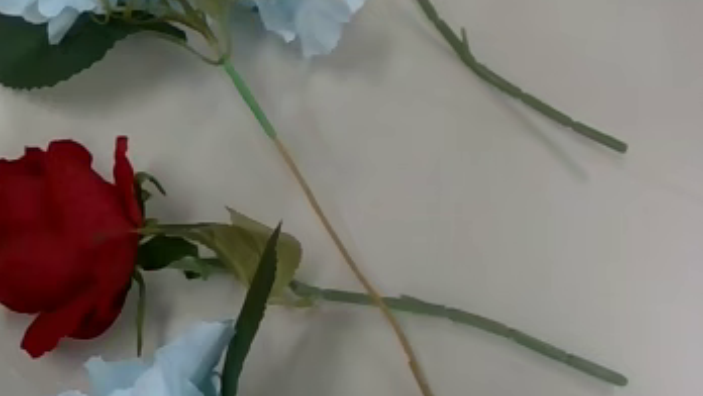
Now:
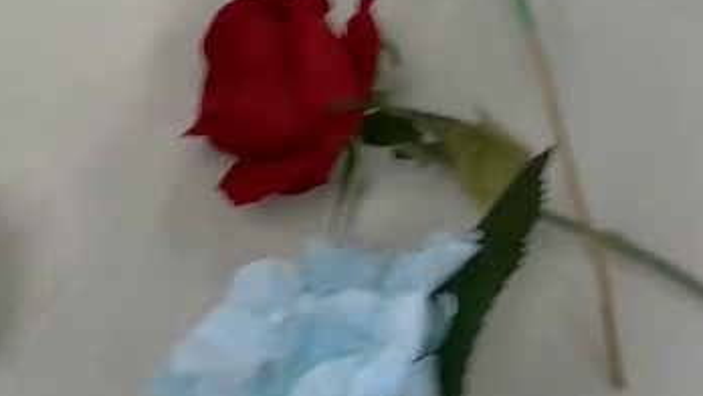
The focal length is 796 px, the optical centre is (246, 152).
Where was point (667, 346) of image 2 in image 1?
[481, 387]
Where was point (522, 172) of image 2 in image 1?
[264, 251]
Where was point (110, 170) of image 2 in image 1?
out of view
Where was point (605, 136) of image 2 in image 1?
[375, 214]
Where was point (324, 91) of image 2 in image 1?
[90, 229]
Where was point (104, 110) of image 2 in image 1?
out of view
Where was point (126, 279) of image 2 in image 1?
out of view
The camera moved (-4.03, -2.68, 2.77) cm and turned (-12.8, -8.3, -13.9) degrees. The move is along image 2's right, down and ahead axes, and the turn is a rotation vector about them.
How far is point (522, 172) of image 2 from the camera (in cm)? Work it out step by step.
Same point in image 1: (264, 251)
Lens distortion: small
Corrected for the turn = (264, 251) rotated by (12.8, 8.3, 13.9) degrees = (377, 90)
Shift in x = 377 - 522 = -145 px
Pixels from centre = 377 - 246 = 131 px
Depth = (focal length * move right - pixels from centre * move ahead) / shift = (796 * (-4.03) - 131 * 2.77) / (-145) = (-3207.88 - 362.87) / (-145) = -3570.75 / (-145) = 24.6 cm
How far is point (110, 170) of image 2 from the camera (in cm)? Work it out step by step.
Same point in image 1: out of view, so can't triangulate
Depth by eye: about 32.0 cm
